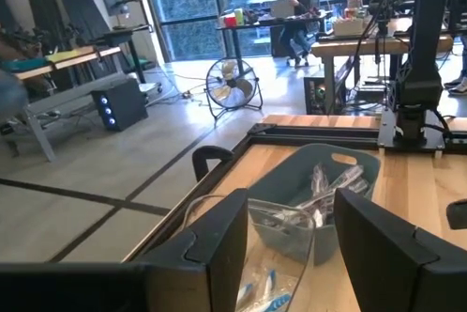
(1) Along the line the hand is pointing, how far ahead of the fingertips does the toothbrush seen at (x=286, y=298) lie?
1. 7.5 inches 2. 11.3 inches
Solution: 1
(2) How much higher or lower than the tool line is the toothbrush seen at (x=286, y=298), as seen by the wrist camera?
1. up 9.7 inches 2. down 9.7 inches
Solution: 2
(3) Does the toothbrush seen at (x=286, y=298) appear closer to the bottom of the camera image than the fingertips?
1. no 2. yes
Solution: 2
